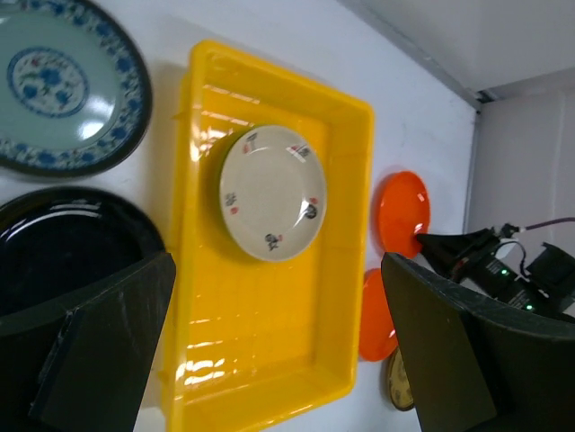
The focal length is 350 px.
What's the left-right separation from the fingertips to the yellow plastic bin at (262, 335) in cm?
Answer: 2.7cm to the left
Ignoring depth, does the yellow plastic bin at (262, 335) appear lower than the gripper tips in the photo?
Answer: yes
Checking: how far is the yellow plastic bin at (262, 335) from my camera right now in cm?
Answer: roughly 42.5cm
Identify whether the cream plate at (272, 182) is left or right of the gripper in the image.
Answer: left
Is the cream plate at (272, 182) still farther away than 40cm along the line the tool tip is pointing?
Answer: no
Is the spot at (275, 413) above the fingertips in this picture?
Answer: no
